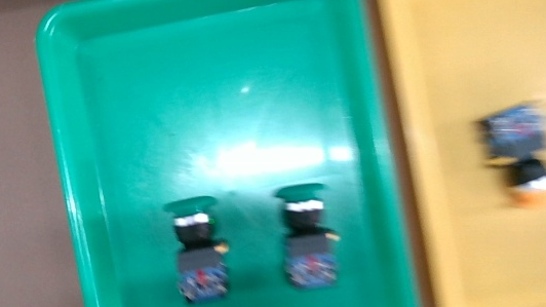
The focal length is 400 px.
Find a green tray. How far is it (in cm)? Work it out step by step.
Position in the image: (126, 96)
Edge pixels: (69, 224), (392, 163)
Size in the image = sqrt((392 - 69)^2 + (224 - 163)^2) = 329 px
Real size ≈ 25.2 cm
Distance = focal length * real size / size in the image = 400 * 25.2 / 329 = 30.6 cm
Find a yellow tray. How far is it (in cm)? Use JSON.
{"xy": [464, 281], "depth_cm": 32.7}
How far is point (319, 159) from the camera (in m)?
0.327
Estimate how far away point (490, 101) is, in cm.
32.7
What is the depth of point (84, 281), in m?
0.302
